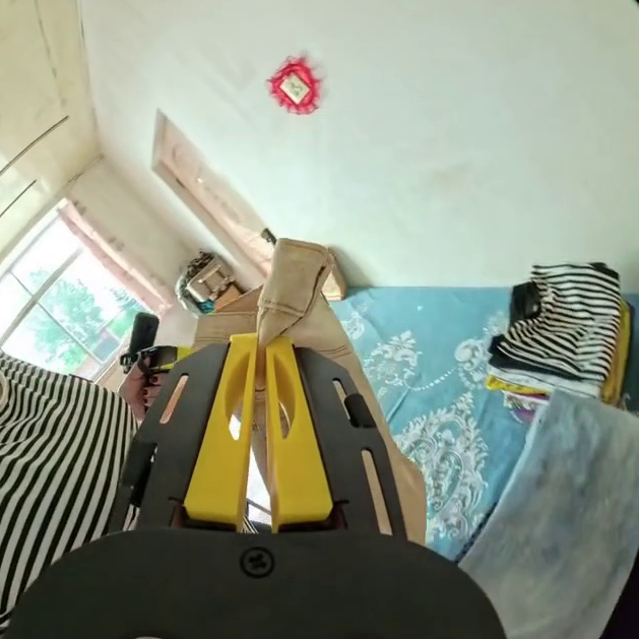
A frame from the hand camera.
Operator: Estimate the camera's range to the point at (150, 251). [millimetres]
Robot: 2660 mm.
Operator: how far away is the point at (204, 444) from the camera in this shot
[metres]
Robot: Looks like 0.066 m.
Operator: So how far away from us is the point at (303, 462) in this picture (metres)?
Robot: Depth: 0.068 m.
